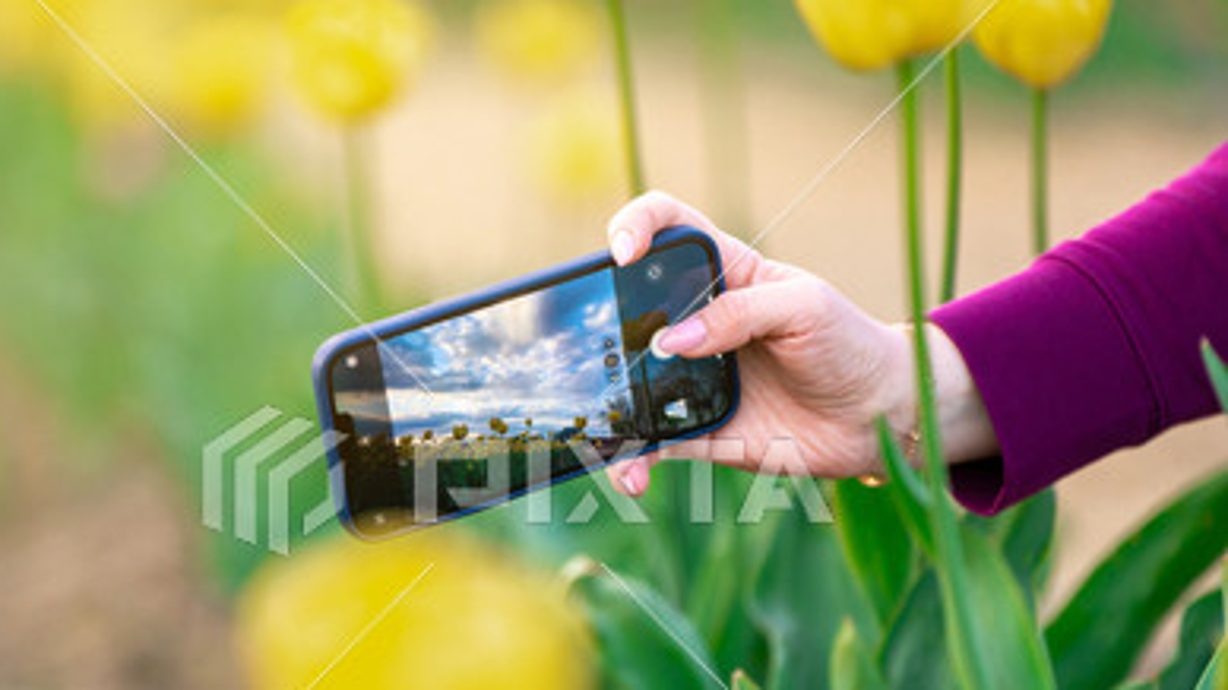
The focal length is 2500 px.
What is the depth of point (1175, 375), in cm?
89.2
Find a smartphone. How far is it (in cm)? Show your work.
Location: (517, 387)
Edges: (330, 457), (720, 289)
Apparent size = √((720 − 330)² + (457 − 289)²) = 425 px
Real size ≈ 15.0 cm
Distance = focal length × real size / apparent size = 2500 × 15.0 / 425 = 88.2 cm
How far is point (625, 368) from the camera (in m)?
0.887
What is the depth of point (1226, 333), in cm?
88.9
